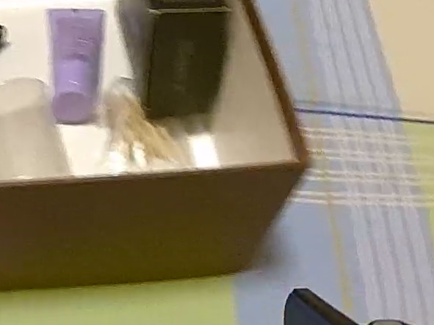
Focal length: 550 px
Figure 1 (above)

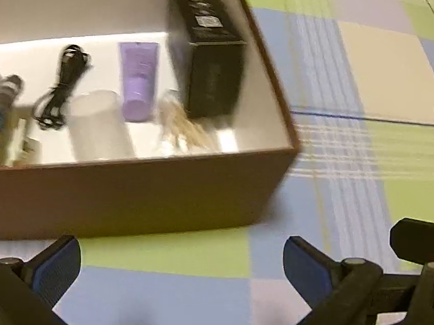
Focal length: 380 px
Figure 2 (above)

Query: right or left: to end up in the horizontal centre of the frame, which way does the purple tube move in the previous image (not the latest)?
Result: Right.
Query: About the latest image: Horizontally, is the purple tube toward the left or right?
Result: Left.
